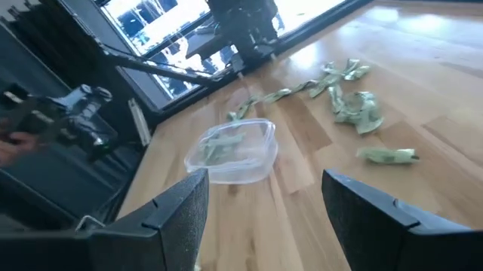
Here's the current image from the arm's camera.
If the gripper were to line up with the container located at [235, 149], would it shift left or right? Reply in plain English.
With the gripper as reference, the container located at [235, 149] sits to the left.
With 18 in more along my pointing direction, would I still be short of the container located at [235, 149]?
No
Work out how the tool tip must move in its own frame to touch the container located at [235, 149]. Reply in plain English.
In the tool frame, the offset from the fingertips to the container located at [235, 149] is 1.1 in left, 4.1 in down and 10.5 in forward.
